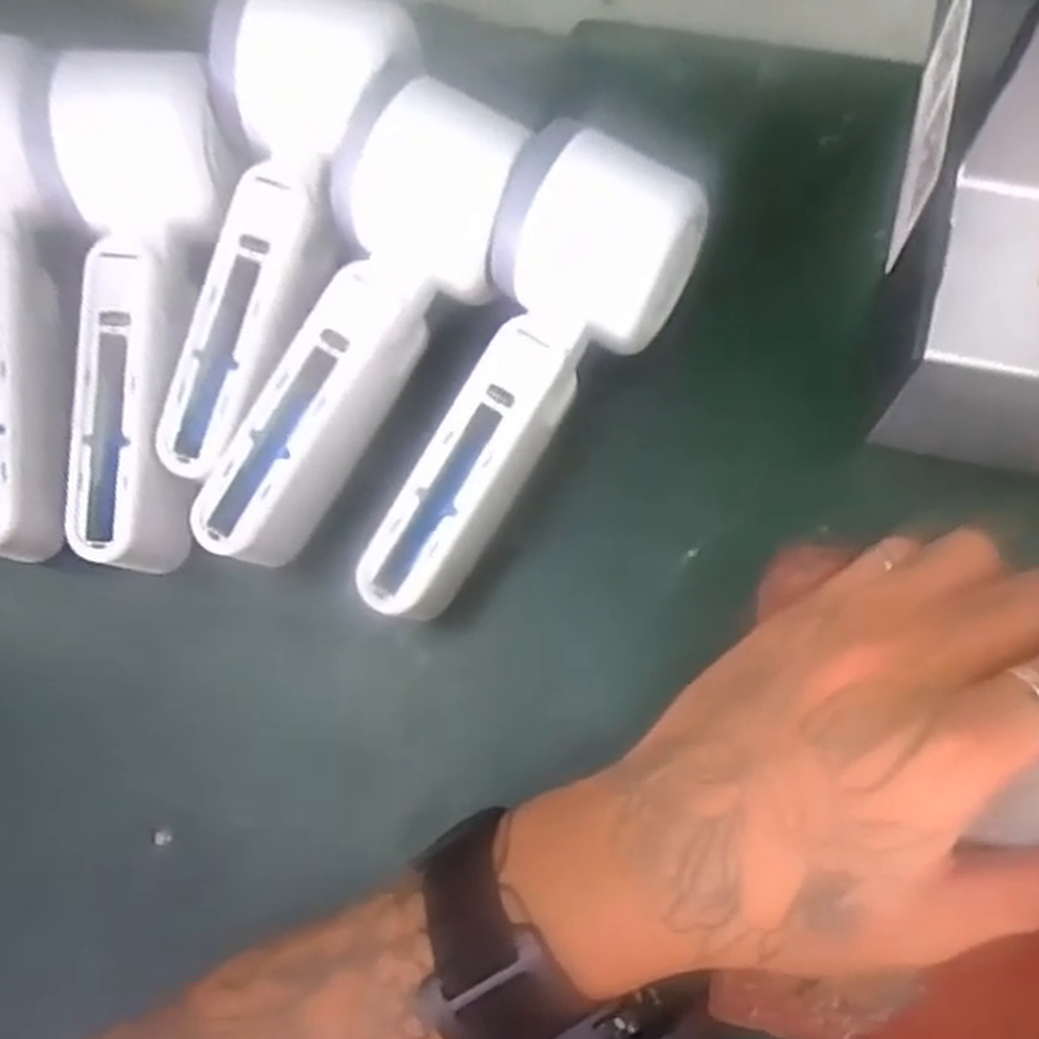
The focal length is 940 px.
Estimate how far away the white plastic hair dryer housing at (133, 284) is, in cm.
30.4
